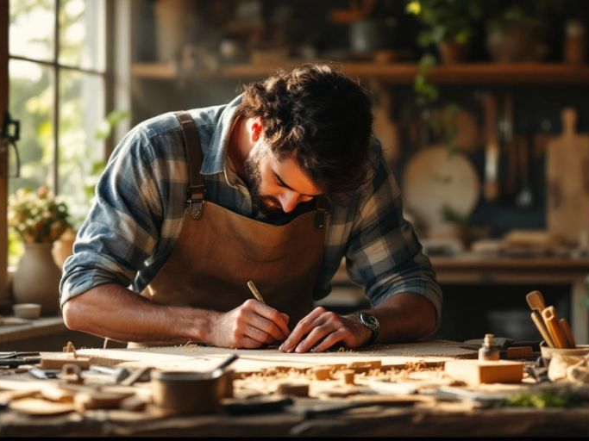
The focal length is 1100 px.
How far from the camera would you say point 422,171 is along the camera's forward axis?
6800 mm

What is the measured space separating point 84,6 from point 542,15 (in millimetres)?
2661

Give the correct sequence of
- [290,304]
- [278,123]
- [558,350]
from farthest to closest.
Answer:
[290,304] → [278,123] → [558,350]

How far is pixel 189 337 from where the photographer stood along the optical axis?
9.65ft

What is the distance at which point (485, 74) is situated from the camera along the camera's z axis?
6.38m

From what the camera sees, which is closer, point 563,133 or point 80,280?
point 80,280

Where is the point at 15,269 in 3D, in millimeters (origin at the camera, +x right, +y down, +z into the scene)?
(-1224, 214, 4836)

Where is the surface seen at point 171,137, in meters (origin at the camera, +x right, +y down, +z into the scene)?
(-0.36, -0.24, 3.22)

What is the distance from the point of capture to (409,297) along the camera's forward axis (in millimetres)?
3292

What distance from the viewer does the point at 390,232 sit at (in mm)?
3460

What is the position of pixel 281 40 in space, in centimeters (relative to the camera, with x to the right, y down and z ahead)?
(-8, -107, 654)

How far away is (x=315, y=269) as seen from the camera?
3489 mm

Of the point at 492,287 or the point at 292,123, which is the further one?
the point at 492,287

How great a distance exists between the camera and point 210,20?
6.63 metres

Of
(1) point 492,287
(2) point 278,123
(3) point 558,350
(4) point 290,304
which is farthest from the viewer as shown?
(1) point 492,287

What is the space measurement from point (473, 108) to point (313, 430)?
5.14 metres

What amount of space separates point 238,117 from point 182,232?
38 cm

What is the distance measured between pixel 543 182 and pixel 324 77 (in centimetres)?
407

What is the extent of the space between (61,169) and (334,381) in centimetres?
335

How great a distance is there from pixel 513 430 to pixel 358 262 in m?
1.58

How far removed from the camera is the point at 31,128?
16.6 ft

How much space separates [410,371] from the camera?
8.29ft

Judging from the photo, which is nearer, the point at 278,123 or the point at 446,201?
the point at 278,123
